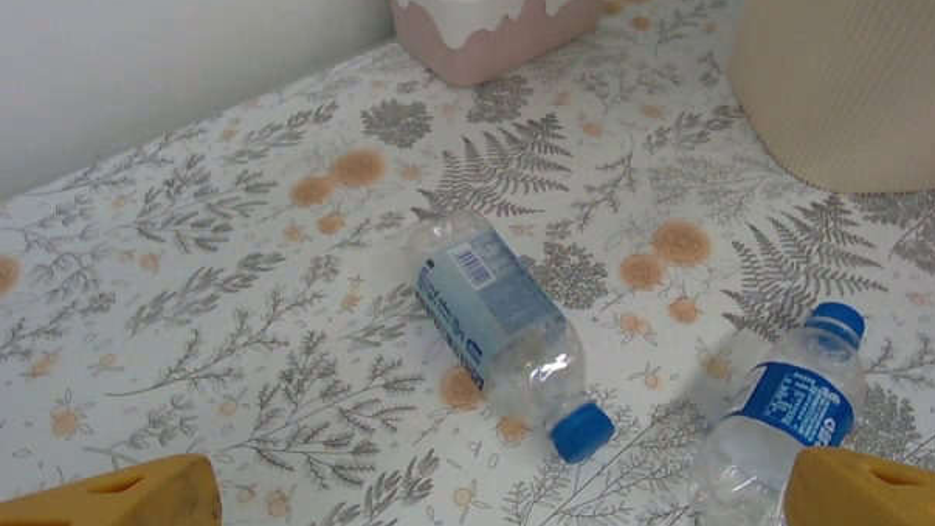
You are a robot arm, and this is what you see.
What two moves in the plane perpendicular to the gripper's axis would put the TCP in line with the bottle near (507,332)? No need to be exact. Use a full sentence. In the end effector's frame, pointing the fingers straight at the bottle near (507,332) calls for a shift of 1 cm right and 11 cm down.
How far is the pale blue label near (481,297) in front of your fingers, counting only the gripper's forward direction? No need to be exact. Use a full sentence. Along where the gripper points, the separation between its tips and the pale blue label near (481,297) is 23 cm.
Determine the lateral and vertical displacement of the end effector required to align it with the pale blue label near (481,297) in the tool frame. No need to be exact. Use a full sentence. The alignment correction needed for the pale blue label near (481,297) in the gripper's own frame is 1 cm left and 10 cm down.
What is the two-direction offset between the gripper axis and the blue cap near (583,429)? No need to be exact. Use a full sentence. To center the blue cap near (583,429) on the tool axis, the gripper moves 5 cm right and 15 cm down.
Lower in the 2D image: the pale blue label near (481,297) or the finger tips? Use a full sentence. In the 2D image, the finger tips appear lower than the pale blue label near (481,297).
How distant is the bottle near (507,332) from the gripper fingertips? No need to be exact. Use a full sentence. The distance from the fingertips to the bottle near (507,332) is 24 cm.
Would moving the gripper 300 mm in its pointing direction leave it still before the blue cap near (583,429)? No
